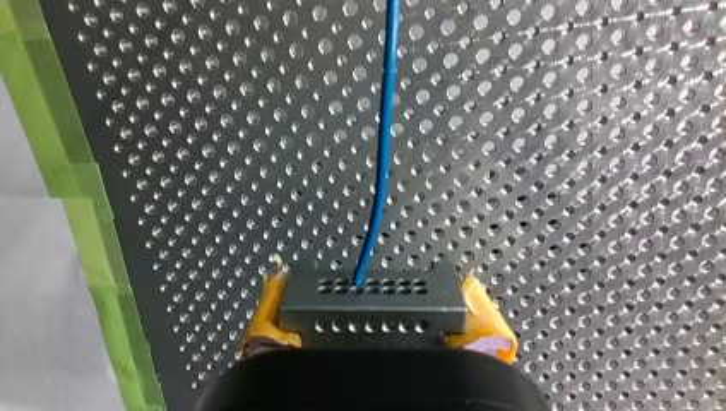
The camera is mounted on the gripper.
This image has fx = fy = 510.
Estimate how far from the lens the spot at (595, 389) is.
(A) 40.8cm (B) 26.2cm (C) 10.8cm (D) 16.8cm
A
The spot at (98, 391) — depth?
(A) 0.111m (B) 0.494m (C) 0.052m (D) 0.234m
B
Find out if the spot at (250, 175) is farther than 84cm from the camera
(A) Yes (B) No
B
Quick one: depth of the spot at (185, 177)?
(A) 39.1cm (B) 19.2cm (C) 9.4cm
A
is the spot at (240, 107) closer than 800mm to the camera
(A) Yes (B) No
A
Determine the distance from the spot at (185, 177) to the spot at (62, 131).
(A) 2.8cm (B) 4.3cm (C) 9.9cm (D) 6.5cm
C
